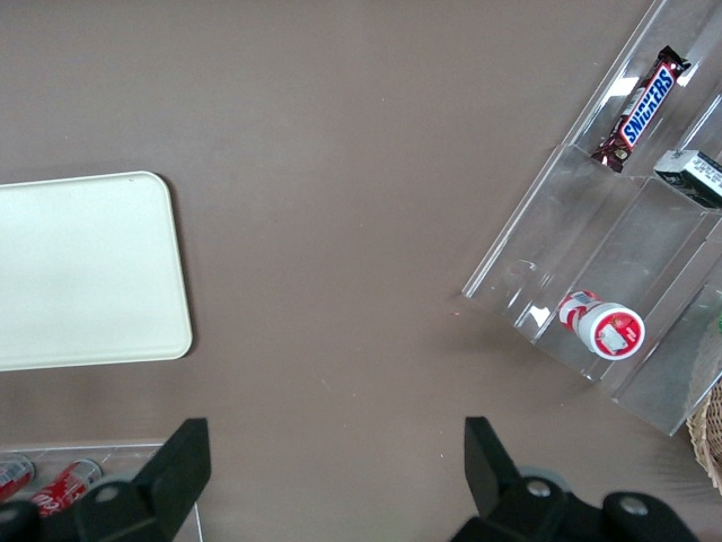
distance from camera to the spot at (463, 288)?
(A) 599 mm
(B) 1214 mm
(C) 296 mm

A

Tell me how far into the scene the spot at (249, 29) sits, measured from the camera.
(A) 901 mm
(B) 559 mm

B

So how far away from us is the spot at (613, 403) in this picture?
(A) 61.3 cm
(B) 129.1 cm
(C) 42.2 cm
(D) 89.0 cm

A

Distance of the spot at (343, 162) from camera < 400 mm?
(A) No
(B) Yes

A

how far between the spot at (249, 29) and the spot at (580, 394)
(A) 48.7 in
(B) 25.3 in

B

